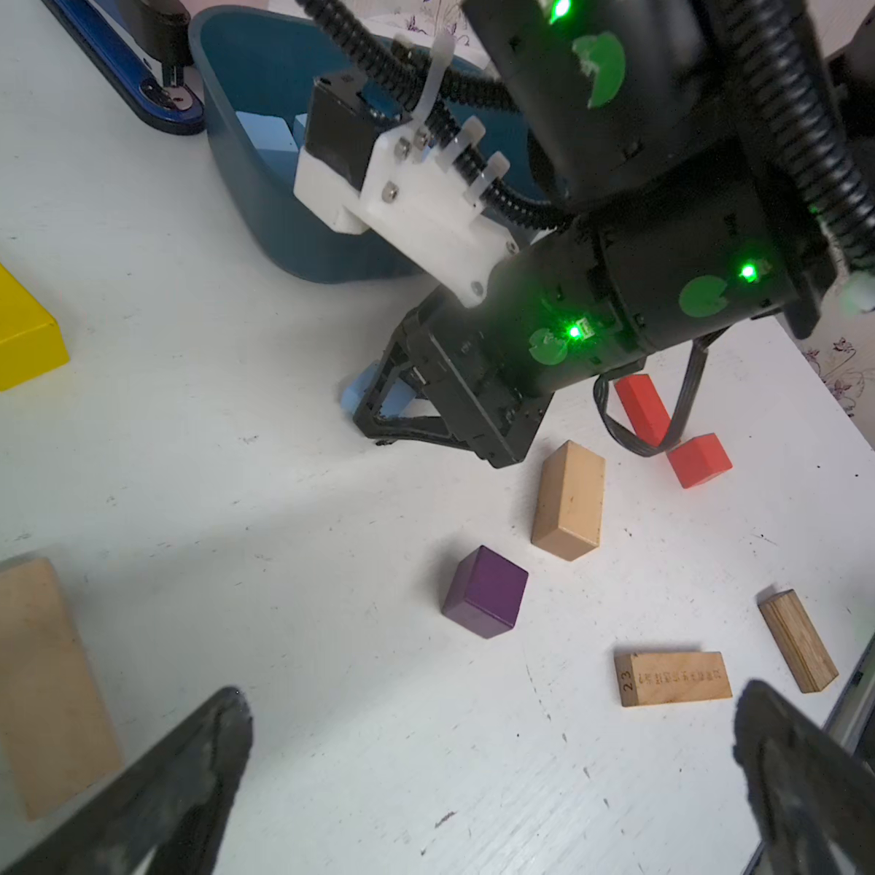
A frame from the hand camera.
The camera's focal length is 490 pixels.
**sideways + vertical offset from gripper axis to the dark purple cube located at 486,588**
Left 0.5 centimeters; down 8.3 centimeters.

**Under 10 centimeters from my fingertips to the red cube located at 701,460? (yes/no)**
No.

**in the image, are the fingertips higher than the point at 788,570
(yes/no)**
No.

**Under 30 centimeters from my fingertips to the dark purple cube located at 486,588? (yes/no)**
Yes.

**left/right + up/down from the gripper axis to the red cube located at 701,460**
Right 15.5 centimeters; down 9.8 centimeters.

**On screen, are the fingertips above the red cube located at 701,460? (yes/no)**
No.

